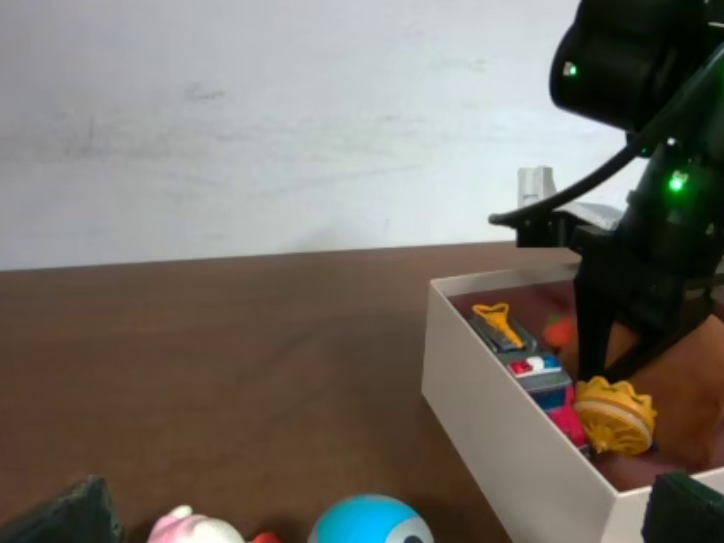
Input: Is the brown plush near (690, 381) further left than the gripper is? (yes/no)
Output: No.
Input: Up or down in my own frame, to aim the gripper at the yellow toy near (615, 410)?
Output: Down.
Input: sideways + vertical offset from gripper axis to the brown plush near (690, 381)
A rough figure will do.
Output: 18 cm to the right and 11 cm down.
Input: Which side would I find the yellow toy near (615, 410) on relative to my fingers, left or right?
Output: Right.
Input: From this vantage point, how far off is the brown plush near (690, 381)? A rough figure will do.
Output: Around 33 cm.
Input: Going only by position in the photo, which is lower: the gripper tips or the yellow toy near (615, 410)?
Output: The gripper tips.
